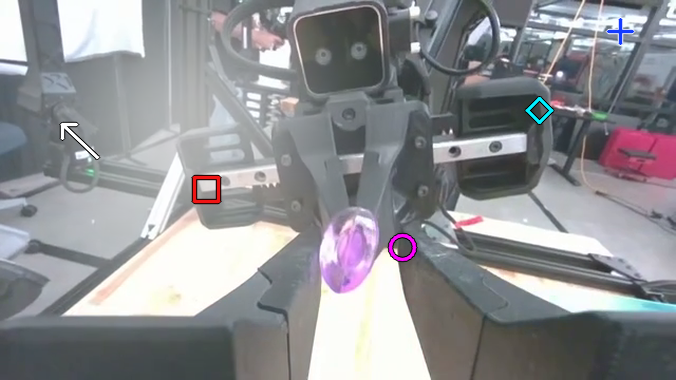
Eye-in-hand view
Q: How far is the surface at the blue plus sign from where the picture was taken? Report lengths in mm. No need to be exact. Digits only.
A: 3593
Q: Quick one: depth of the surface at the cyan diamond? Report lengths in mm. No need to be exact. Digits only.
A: 162
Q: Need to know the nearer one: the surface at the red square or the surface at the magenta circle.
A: surface at the magenta circle
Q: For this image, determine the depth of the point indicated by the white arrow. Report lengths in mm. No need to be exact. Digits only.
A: 581
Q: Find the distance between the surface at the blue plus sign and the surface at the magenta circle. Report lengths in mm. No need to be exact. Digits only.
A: 4900
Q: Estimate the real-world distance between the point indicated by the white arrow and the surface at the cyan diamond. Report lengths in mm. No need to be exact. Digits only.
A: 707
